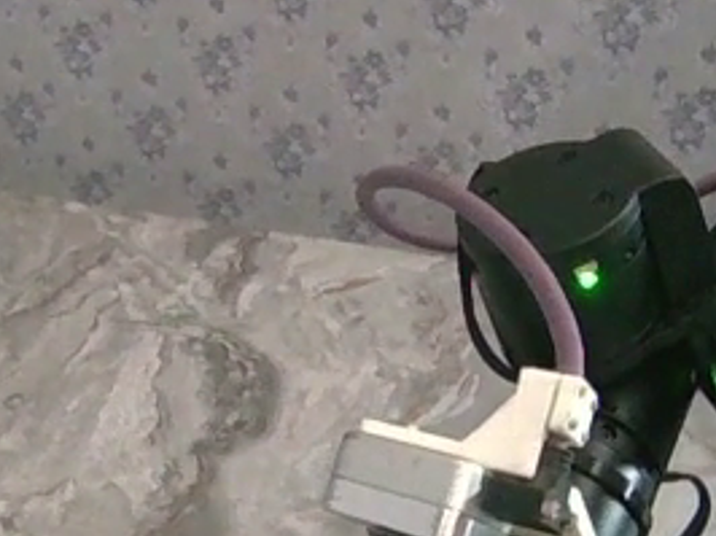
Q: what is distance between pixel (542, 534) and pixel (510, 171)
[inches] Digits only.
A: 5.2
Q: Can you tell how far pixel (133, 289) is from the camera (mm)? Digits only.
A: 720
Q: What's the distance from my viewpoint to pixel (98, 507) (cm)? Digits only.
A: 54.8
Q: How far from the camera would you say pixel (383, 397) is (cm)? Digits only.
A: 63.9
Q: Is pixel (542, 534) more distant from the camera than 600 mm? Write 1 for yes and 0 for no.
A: 0
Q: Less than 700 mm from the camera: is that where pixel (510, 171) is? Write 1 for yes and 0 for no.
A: 1
